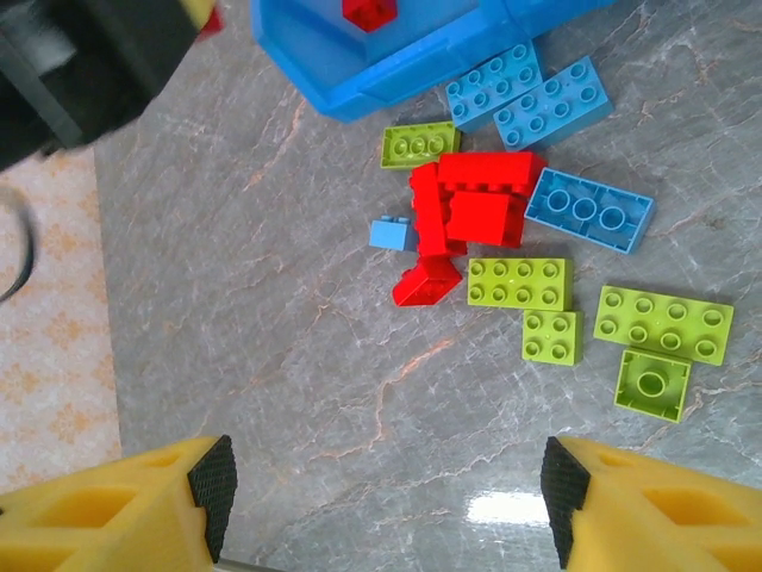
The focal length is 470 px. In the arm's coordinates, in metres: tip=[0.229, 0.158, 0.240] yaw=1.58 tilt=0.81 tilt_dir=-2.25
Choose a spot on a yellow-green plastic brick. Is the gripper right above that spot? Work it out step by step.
Yellow-green plastic brick: pixel (686, 328)
Where the gripper would land: (624, 352)
Error right in the image ≈ 0.028 m
Error up in the image ≈ 0.015 m
Image right, in the arm's axes = (cos(yaw), sin(yaw)) = (cos(1.58), sin(1.58)) = (-0.009, 1.000)
Image up, in the arm's axes = (-sin(yaw), cos(yaw)) = (-1.000, -0.009)
Move = error right · image right + error up · image up = 0.028 · (-0.009, 1.000) + 0.015 · (-1.000, -0.009) = (-0.015, 0.028) m
Goal = tip + move = (0.229, 0.158) + (-0.015, 0.028) = (0.214, 0.186) m
Distance to move = √((-0.015)² + 0.028²) = 0.032 m
Lined up (within 0.02 m)? 0.032 ≥ 0.02, so no
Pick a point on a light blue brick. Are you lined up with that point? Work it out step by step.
Light blue brick: pixel (607, 215)
Where the gripper would land: (624, 352)
Error right in the image ≈ -0.008 m
Error up in the image ≈ 0.077 m
Image right, in the arm's axes = (cos(yaw), sin(yaw)) = (cos(1.58), sin(1.58)) = (-0.009, 1.000)
Image up, in the arm's axes = (-sin(yaw), cos(yaw)) = (-1.000, -0.009)
Move = error right · image right + error up · image up = -0.008 · (-0.009, 1.000) + 0.077 · (-1.000, -0.009) = (-0.077, -0.009) m
Goal = tip + move = (0.229, 0.158) + (-0.077, -0.009) = (0.152, 0.149) m
Distance to move = √((-0.077)² + (-0.009)²) = 0.078 m
Lined up (within 0.02 m)? 0.078 ≥ 0.02, so no
